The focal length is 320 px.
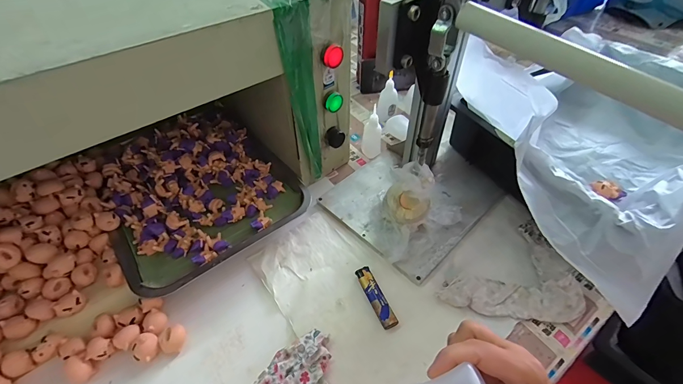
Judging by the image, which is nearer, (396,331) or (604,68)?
(604,68)

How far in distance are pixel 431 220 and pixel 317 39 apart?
0.288 metres

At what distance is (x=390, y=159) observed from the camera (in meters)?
0.575

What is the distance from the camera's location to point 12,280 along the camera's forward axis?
1.330ft

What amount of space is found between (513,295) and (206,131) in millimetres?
531

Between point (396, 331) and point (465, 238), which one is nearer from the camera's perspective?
point (396, 331)

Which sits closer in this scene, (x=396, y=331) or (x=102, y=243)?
(x=396, y=331)

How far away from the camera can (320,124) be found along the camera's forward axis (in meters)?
0.477

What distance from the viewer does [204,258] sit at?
42.7 centimetres

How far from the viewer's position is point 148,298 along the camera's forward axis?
15.44 inches

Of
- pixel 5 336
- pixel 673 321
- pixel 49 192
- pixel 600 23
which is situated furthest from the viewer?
pixel 600 23

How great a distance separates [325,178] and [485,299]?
304 millimetres

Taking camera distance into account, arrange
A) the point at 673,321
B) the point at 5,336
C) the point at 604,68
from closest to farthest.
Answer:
the point at 604,68 → the point at 5,336 → the point at 673,321

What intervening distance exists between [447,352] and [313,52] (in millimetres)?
350

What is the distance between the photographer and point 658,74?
2.039 ft

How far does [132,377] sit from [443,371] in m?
0.341

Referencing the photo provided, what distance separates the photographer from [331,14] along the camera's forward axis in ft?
1.253

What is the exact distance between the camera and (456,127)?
1.809ft

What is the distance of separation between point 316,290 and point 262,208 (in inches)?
5.86

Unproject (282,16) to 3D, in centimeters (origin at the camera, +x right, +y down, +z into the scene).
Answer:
(-6.2, -18.7, 34.4)

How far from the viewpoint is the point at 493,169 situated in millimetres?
517

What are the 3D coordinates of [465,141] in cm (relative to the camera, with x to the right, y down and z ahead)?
(20.8, -8.4, 54.4)

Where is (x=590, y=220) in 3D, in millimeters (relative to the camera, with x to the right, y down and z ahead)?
(293, 33, 381)
